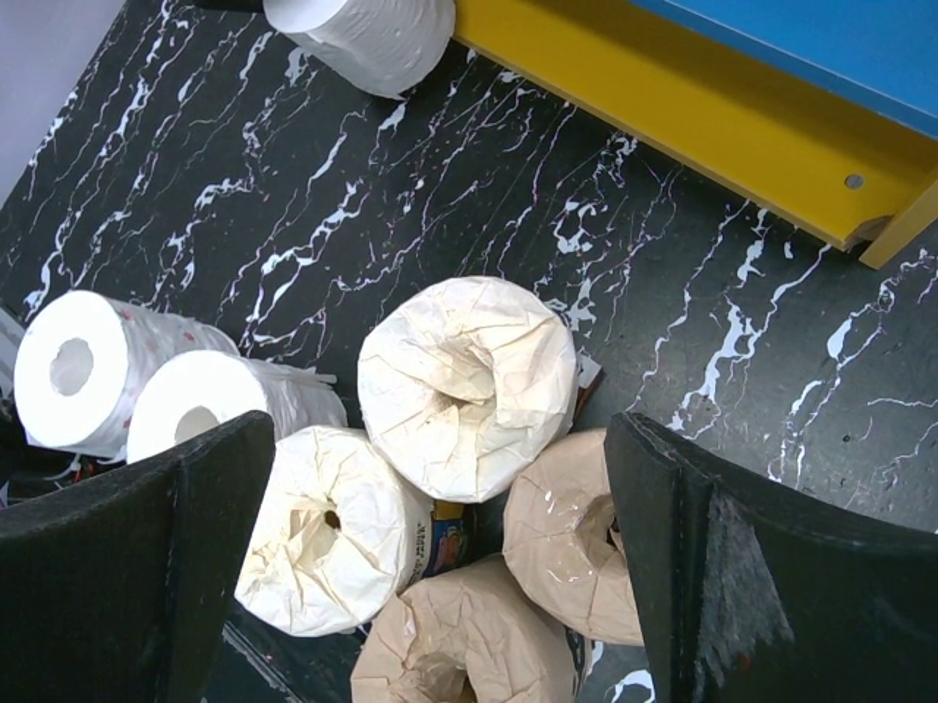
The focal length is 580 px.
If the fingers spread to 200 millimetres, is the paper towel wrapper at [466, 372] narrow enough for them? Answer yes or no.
yes
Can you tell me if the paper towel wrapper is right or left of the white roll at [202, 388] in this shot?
right
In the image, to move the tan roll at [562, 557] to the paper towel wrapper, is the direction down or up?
up
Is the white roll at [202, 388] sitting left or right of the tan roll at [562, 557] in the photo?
left
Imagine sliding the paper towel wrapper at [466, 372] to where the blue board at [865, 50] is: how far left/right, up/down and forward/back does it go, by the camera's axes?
right: 167 millimetres, then up: 137 millimetres, then back: 69 millimetres
